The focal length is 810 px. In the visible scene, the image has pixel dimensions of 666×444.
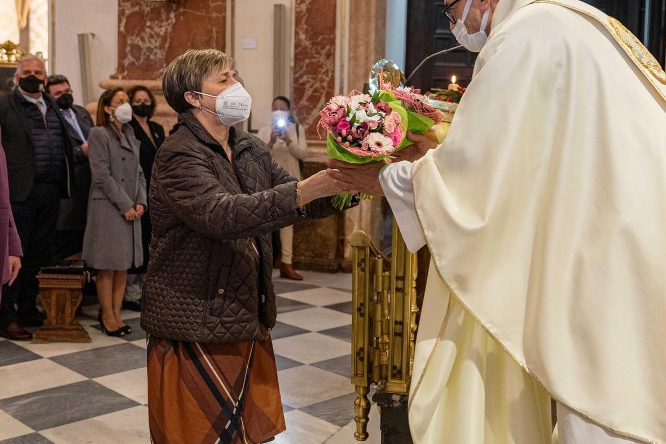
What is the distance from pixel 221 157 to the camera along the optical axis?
242 centimetres

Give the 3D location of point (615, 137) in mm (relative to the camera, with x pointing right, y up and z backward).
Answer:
(663, 197, -1871)

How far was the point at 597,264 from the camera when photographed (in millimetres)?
1862

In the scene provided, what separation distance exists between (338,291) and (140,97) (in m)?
2.30

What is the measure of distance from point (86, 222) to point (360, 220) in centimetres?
284

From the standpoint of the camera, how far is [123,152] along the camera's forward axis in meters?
5.44

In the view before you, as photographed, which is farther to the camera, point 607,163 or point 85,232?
point 85,232

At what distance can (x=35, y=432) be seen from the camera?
3781 millimetres

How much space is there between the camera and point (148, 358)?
2388 mm

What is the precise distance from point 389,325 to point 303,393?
1.64 metres

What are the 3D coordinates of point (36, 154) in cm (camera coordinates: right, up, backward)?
(-194, 44, -537)

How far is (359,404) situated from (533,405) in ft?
3.16

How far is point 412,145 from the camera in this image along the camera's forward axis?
8.19ft

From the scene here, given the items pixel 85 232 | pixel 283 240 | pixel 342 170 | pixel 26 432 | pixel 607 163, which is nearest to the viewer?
pixel 607 163

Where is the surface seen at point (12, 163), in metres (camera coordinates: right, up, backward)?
(-1.96, 0.36, -5.01)

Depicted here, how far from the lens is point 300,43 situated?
7877 millimetres

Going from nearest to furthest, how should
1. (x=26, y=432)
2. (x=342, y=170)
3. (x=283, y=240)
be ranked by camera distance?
(x=342, y=170), (x=26, y=432), (x=283, y=240)

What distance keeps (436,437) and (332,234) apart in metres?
5.57

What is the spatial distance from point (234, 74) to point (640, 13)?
9370 millimetres

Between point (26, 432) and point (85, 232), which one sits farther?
point (85, 232)

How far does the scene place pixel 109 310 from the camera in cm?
545

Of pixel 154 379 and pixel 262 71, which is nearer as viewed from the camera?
pixel 154 379

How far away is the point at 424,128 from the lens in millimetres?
2424
